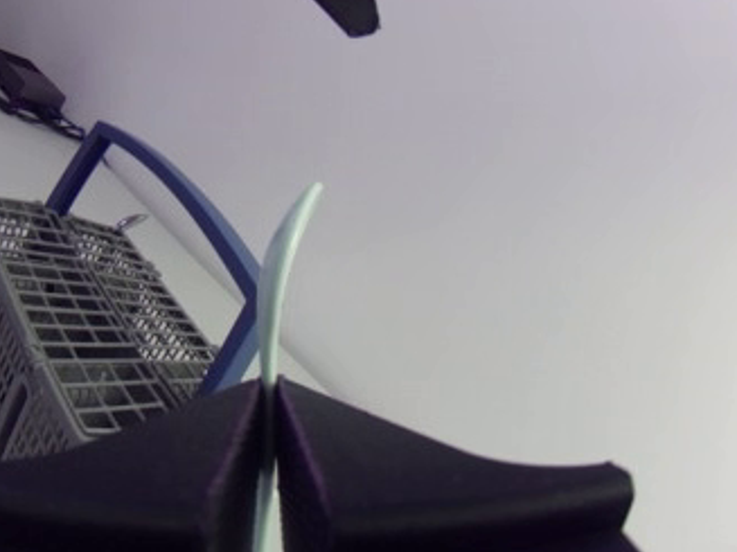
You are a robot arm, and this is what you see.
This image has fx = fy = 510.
1. By how much does the camera's distance to the surface at (x=460, y=140) exceed its distance to the surface at (x=70, y=257) (centimeters)? No need to be exact. Format: JSON
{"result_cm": 37}
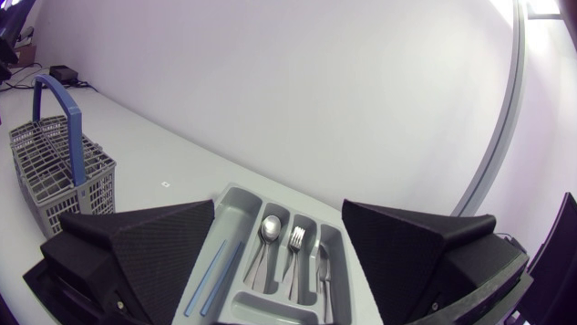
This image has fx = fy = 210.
2. By how much does the camera's distance to the surface at (x=354, y=154) exceed its distance to the surface at (x=298, y=24) (centimeters)? No need to be exact. Format: JSON
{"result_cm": 13}
